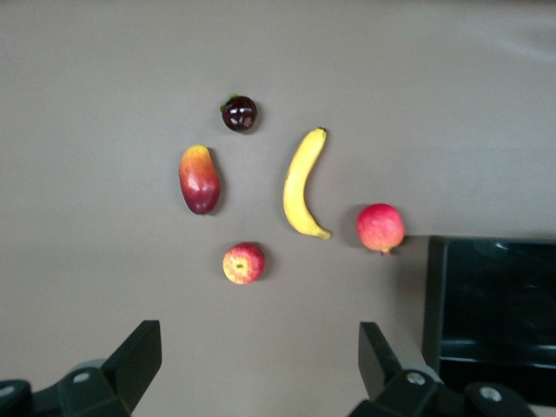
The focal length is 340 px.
Q: In this picture, how far from the camera is point x=106, y=215?
A: It's 655 mm away.
Q: Point x=107, y=199 is how far from the camera?
A: I'd say 653 mm.
Q: How much distance lies between point x=323, y=215 and point x=189, y=61, point to point?
A: ~372 mm
Q: Checking: how far is point x=189, y=61 from my camera right now?
A: About 613 mm.
Q: For this image, determine the depth of point x=385, y=36.
A: The depth is 569 mm.
Q: Where along the depth axis is point x=407, y=243, counting from the camera?
A: It's about 591 mm away.
Q: How far into the scene is point x=323, y=215, counting from the camera?
A: It's 605 mm away.
